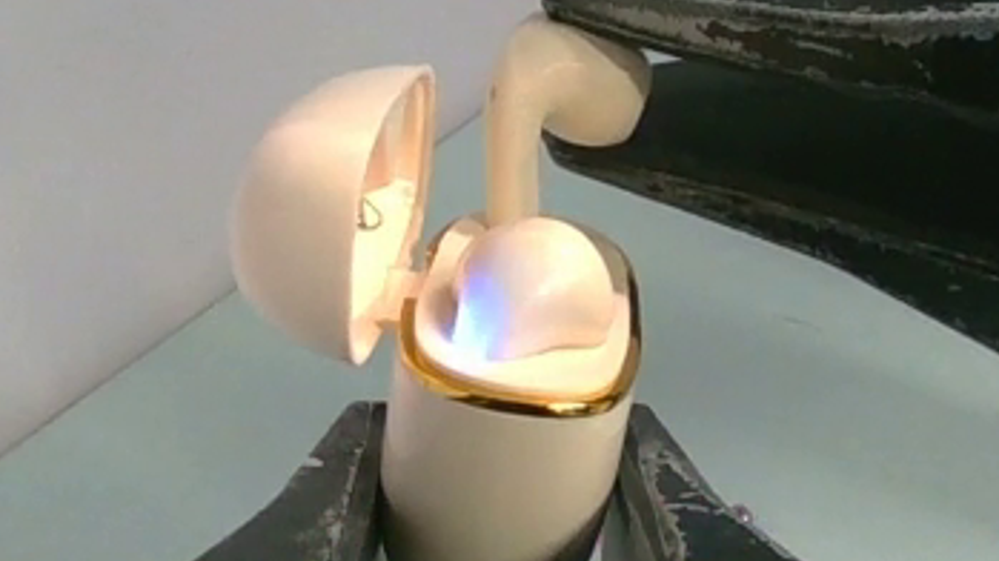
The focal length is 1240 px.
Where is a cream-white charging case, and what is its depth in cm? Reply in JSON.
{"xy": [502, 436], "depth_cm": 10.6}
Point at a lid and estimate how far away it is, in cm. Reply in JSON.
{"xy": [324, 213], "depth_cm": 10.6}
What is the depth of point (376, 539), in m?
0.11
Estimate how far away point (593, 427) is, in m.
0.11
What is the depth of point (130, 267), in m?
0.72
